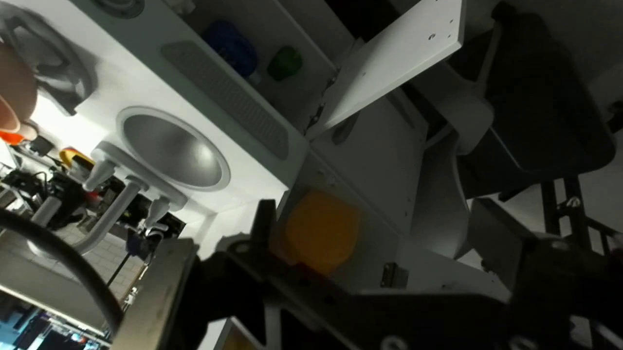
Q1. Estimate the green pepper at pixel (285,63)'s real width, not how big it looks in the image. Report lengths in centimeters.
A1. 6.4 centimeters.

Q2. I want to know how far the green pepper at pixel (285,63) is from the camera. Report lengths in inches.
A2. 23.7 inches.

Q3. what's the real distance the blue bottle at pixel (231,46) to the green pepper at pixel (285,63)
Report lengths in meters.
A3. 0.096 meters.

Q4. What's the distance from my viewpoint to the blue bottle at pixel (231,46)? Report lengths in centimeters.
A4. 60.1 centimeters.

